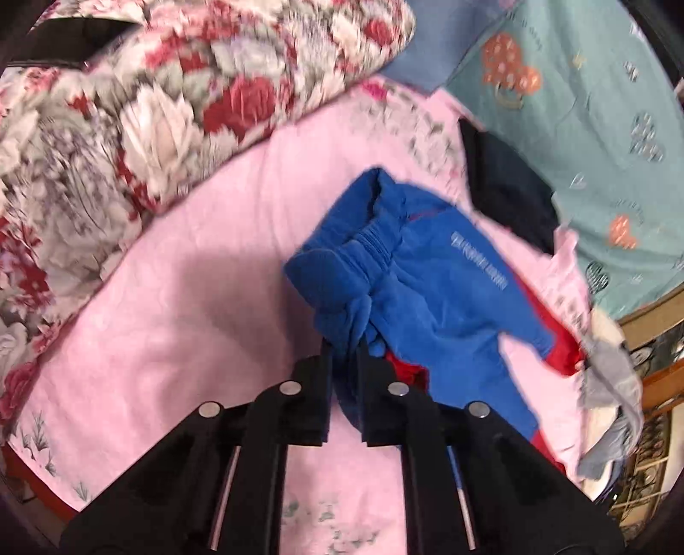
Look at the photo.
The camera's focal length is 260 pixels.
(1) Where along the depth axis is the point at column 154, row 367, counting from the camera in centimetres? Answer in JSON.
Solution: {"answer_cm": 12.7}
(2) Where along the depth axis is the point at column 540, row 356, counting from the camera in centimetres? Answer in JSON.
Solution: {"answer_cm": 34.9}
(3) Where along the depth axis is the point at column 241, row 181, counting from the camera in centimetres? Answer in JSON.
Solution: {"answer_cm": 21.2}
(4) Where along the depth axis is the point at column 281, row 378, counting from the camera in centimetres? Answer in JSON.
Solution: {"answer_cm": 16.8}
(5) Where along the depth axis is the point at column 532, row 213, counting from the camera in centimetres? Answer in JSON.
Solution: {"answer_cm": 37.1}
